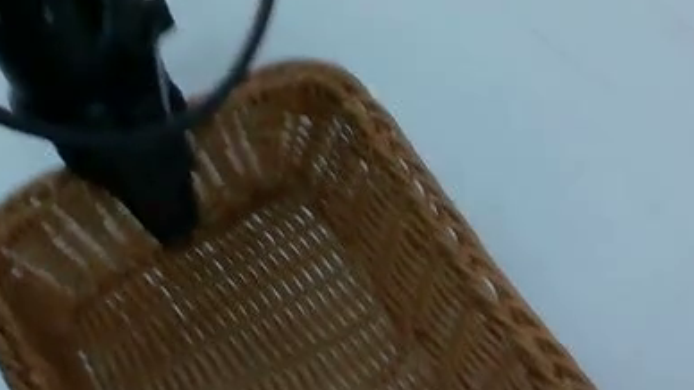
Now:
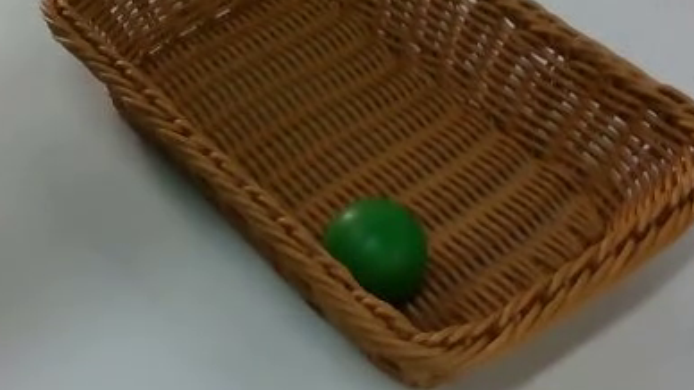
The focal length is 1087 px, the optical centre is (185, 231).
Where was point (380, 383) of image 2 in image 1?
out of view
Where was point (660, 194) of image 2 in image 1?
out of view
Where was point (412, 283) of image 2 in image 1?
out of view
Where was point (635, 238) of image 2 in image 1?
out of view
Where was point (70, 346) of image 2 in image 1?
out of view
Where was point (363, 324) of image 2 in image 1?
out of view
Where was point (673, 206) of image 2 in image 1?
out of view
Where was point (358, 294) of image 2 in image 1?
out of view
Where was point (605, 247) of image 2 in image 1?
out of view
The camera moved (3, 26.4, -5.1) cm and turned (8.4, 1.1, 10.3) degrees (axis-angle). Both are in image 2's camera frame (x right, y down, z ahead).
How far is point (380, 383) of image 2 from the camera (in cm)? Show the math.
In image 1: out of view, so can't triangulate
Depth by eye ~ 44.7 cm
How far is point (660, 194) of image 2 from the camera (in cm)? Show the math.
In image 1: out of view, so can't triangulate
Depth by eye ~ 44.0 cm
